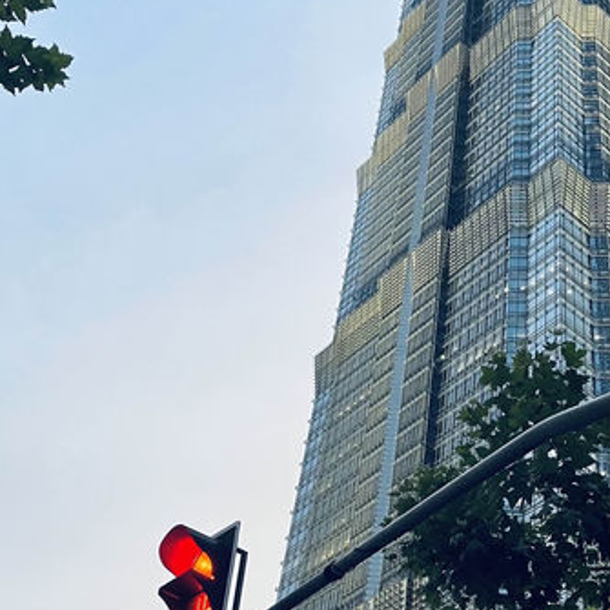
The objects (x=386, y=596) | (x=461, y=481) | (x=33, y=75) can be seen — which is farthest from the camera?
(x=386, y=596)

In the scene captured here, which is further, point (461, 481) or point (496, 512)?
point (496, 512)

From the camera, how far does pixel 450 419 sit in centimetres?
7743

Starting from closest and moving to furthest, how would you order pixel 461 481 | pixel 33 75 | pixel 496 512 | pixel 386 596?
pixel 461 481, pixel 33 75, pixel 496 512, pixel 386 596

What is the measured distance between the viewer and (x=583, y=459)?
12.5 meters

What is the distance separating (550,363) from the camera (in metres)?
14.1

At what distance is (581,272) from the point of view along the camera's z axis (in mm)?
76749

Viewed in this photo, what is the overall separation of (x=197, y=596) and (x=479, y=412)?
8945 millimetres

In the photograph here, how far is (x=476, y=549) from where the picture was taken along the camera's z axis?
1218 centimetres

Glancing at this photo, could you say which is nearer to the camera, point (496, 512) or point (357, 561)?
point (357, 561)

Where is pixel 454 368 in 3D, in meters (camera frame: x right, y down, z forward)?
(11.06, 4.69, 79.98)

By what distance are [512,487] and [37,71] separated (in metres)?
7.22

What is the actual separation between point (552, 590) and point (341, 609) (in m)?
65.8

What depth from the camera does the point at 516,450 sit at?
5305 millimetres

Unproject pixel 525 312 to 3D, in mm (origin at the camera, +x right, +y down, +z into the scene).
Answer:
(15685, 538, 76343)

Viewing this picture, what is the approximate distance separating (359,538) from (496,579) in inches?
2577

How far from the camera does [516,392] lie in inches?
541

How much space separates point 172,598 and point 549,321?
228 ft

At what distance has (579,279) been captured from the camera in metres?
76.2

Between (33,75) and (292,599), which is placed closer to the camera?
(292,599)

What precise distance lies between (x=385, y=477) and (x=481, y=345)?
38.6ft

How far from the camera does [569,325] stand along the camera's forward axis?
72.1 metres

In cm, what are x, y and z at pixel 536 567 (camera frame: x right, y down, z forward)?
(267, 300, 1255)
